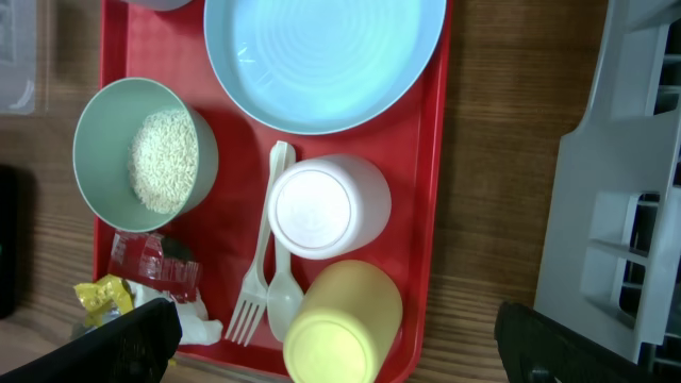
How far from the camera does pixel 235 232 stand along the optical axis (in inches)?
11.74

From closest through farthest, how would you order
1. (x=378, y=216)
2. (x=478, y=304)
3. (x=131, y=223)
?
(x=378, y=216) < (x=478, y=304) < (x=131, y=223)

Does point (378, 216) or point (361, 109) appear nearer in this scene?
point (378, 216)

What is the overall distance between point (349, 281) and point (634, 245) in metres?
0.161

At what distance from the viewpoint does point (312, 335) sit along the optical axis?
7.63 inches

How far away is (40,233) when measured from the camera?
356 millimetres

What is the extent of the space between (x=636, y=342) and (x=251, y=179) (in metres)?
0.260

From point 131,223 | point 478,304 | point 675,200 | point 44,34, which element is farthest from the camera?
point 44,34

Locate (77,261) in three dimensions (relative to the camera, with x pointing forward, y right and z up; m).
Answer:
(0.345, -0.263, -0.072)

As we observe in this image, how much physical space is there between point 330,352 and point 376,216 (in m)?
0.084

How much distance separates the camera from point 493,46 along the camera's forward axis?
0.248 m

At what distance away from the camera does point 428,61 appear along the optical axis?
0.237m

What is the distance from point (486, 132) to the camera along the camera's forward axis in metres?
0.251

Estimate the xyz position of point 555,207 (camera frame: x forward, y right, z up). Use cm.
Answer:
(23.3, 14.9, -1.2)

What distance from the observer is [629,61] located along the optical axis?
0.178 meters

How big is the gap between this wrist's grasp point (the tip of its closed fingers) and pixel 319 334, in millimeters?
109

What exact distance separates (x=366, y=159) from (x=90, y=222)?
11.11 inches

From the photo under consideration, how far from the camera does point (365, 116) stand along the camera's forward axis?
0.830ft

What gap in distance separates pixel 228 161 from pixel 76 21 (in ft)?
0.713

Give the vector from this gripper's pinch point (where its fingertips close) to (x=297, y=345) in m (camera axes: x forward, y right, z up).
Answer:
(0.102, -0.023, -0.054)

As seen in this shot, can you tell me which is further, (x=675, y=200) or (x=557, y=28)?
(x=557, y=28)

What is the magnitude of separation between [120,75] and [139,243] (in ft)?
0.542

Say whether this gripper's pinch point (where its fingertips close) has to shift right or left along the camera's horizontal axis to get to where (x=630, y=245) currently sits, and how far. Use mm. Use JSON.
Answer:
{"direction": "right", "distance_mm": 150}

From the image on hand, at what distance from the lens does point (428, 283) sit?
0.248 m

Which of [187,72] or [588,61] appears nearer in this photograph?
[588,61]

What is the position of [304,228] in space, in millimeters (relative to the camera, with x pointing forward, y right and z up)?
(194, -18, -21)

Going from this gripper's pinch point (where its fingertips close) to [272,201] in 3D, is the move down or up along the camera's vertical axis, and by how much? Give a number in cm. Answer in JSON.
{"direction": "up", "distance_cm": 2.8}
